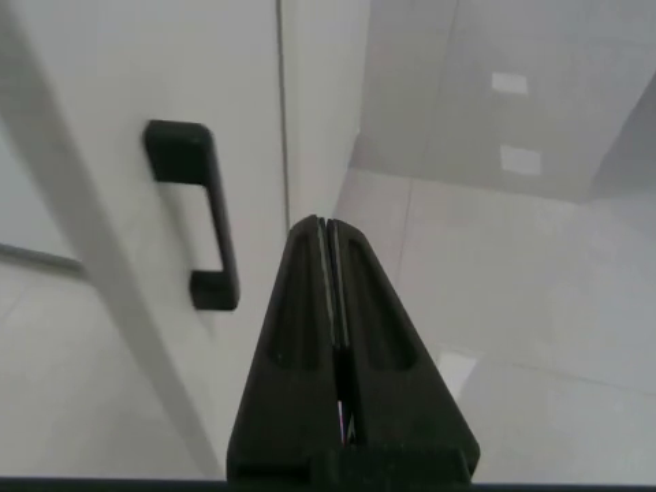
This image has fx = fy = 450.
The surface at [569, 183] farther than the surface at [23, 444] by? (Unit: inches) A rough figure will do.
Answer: From the viewpoint, the surface at [569, 183] is farther than the surface at [23, 444] by approximately 18 inches.
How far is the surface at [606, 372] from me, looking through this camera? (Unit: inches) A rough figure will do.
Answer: Relative to the camera, the surface at [606, 372] sits at a depth of 37 inches.
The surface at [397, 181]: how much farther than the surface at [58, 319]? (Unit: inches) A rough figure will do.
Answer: The depth gap between the surface at [58, 319] and the farther surface at [397, 181] is 14 inches.
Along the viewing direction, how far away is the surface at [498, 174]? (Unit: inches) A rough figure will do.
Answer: The surface at [498, 174] appears at a camera distance of 48 inches.
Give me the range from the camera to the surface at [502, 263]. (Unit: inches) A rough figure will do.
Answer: The surface at [502, 263] lies at roughly 45 inches from the camera.
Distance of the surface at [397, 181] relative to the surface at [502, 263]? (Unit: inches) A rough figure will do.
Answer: distance from the surface at [502, 263] to the surface at [397, 181] is roughly 14 inches
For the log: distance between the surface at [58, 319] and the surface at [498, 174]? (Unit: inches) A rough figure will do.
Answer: Measured in 3D, the distance from the surface at [58, 319] to the surface at [498, 174] is 45 inches.
